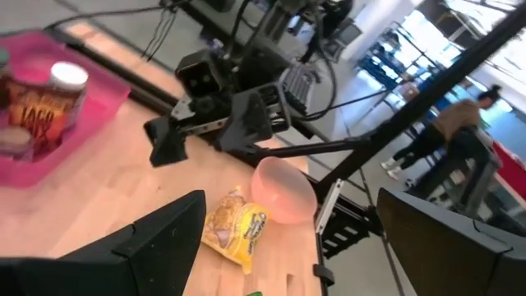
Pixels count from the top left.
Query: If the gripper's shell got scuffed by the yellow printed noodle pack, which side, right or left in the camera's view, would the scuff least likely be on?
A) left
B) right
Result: B) right
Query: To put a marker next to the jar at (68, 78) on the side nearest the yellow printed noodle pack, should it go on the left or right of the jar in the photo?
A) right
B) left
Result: A) right
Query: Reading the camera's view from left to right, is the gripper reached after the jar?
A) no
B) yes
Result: B) yes
